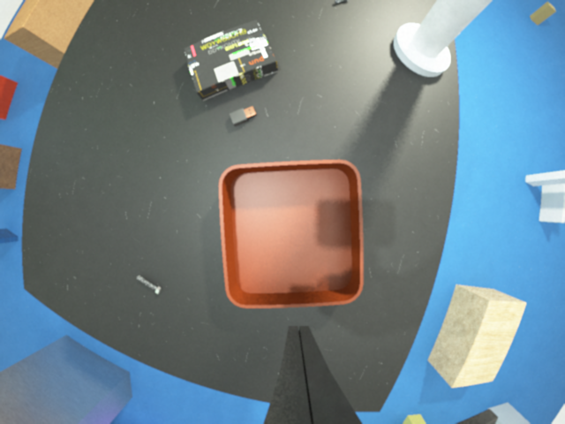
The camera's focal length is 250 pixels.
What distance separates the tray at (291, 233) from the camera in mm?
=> Approx. 291 mm.
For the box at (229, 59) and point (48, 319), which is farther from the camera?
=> Point (48, 319).
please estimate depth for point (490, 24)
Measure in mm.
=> Approx. 1028 mm.
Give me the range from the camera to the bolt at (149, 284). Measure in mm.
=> Approx. 295 mm.
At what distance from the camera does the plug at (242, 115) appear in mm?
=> Approx. 284 mm.
